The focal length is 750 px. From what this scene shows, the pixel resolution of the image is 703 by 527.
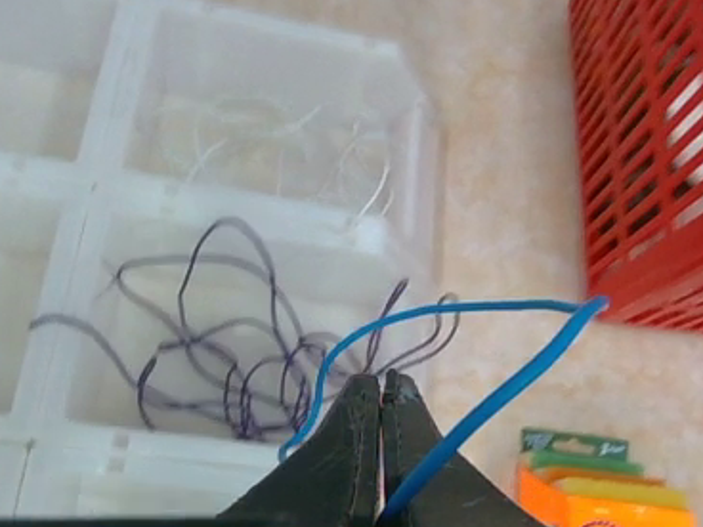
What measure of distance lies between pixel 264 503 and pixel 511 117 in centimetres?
47.2

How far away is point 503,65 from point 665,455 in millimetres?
288

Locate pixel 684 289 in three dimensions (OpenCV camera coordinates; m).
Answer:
(0.174, 0.014, 0.383)

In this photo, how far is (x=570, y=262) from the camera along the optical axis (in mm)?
486

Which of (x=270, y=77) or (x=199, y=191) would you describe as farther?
(x=270, y=77)

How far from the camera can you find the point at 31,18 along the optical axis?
414mm

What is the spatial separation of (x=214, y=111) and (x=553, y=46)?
0.846 feet

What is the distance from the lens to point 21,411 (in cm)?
31.3

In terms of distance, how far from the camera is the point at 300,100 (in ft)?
1.490

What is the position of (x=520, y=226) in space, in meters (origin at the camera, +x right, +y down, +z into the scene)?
(0.111, -0.024, 0.490)

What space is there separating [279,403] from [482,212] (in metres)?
0.184

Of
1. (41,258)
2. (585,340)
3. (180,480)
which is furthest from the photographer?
(585,340)

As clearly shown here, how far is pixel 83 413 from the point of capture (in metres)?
0.327

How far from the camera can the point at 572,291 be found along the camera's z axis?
0.478 meters

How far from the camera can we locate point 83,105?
456 millimetres

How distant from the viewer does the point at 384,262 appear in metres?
0.380

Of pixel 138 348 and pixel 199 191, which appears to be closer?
pixel 199 191

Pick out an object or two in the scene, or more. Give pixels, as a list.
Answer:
- dark purple-grey cable (207, 342)
- thin blue cable (491, 405)
